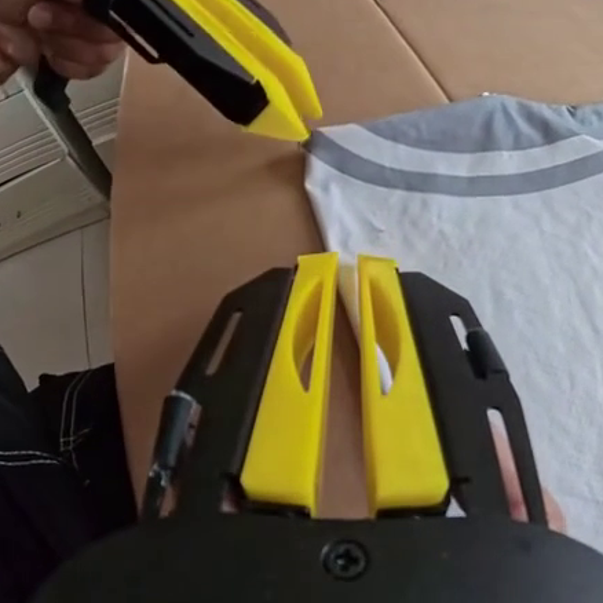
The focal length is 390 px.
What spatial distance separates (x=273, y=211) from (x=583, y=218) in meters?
0.253

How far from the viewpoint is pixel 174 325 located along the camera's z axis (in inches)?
10.41

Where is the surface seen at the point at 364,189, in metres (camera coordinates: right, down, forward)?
(0.047, -0.084, 0.278)

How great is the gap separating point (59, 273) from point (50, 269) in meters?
0.053

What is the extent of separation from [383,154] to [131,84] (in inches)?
11.73

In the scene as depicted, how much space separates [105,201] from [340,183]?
1155 mm

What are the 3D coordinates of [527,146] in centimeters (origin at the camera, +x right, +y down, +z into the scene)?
(19.2, -13.0, 27.5)

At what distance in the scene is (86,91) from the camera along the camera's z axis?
789 millimetres

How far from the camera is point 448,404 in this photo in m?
0.072

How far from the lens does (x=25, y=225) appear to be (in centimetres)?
115.3

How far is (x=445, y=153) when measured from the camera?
0.278 meters

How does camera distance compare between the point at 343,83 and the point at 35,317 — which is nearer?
the point at 343,83

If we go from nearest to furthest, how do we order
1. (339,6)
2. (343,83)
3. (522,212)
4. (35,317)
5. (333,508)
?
1. (333,508)
2. (522,212)
3. (343,83)
4. (339,6)
5. (35,317)

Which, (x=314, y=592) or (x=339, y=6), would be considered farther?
(x=339, y=6)

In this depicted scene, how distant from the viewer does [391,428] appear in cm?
7.0

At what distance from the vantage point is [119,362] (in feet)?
0.837

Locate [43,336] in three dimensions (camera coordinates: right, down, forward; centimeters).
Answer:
(-86.5, 13.3, 114.4)

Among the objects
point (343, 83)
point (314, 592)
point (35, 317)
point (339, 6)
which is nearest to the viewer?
point (314, 592)

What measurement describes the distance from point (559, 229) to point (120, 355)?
342 mm

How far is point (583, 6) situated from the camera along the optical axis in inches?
16.68

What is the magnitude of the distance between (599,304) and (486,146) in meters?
0.156

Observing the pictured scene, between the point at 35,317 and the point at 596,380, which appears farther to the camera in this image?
the point at 35,317

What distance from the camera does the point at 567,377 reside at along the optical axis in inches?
8.57
